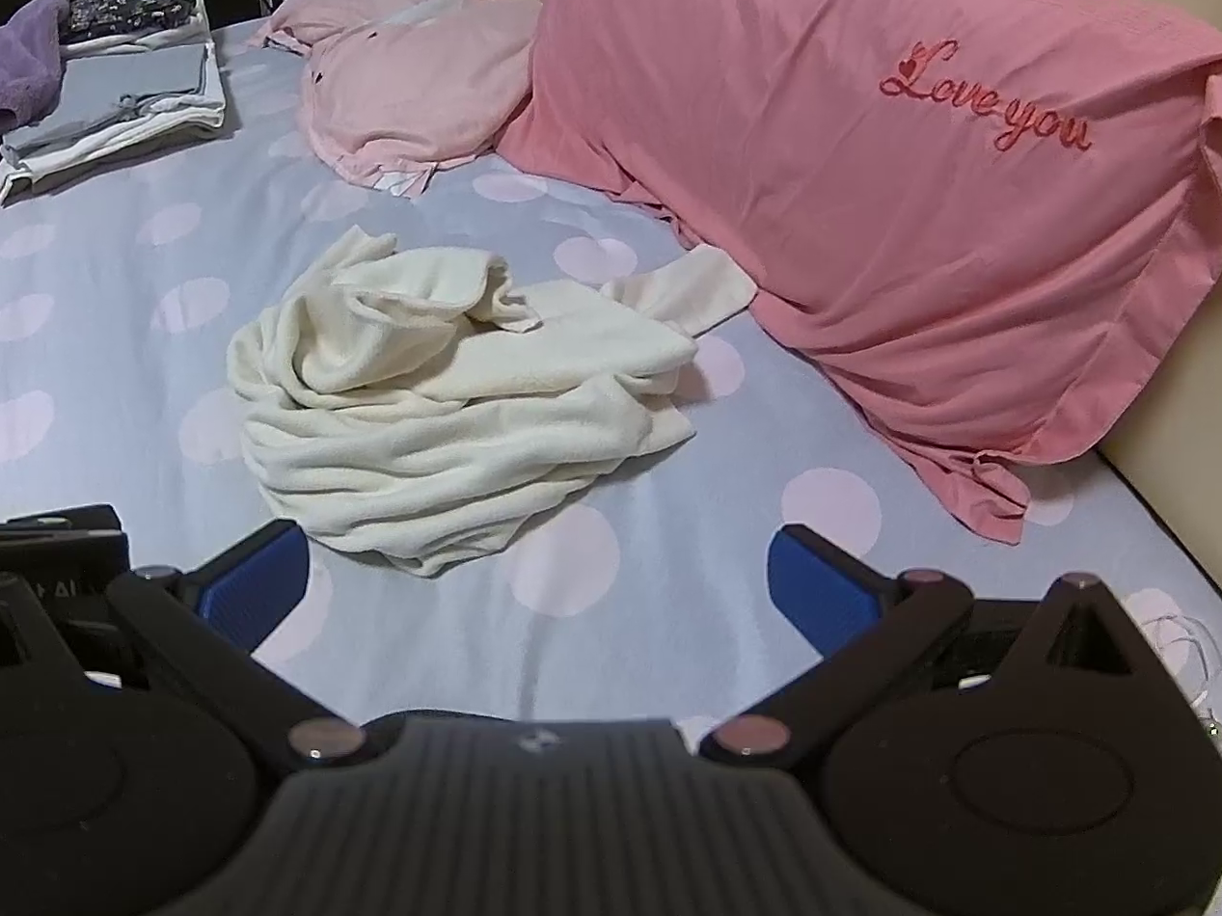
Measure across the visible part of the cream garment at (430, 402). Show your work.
True span ≈ 27.5 cm
Endpoints: (237, 393), (683, 416)
Apparent span = √((683 - 237)² + (416 - 393)²) = 447 px
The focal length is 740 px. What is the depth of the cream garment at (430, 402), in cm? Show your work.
Distance = focal length × true span / apparent span = 740 × 27.5 / 447 = 45.5 cm
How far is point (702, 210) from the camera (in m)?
0.608
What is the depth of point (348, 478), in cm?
37.4
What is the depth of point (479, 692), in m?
0.334
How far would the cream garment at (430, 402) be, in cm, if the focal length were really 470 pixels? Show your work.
Distance = focal length × true span / apparent span = 470 × 27.5 / 447 = 28.9 cm
